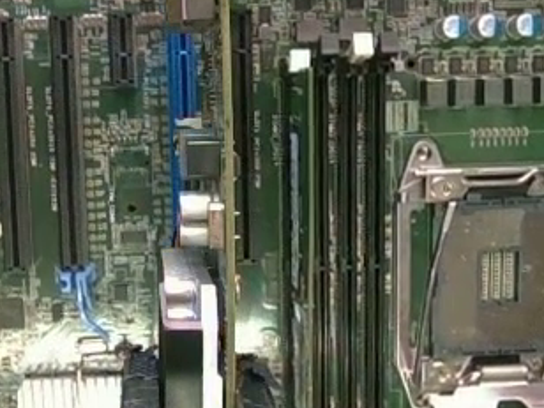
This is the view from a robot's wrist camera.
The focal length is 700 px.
Looking through the camera, the spot at pixel 444,168 is about 26.6 cm away.
In camera coordinates, the spot at pixel 34,304 has a depth of 24.9 cm.
The estimated depth of the spot at pixel 159,85 from the camera is 24.4 cm.
In this image, the depth of the spot at pixel 414,18 is roughly 25.7 cm.
The direct distance between the spot at pixel 414,18 and the spot at pixel 513,225 works out to 8.5 cm.
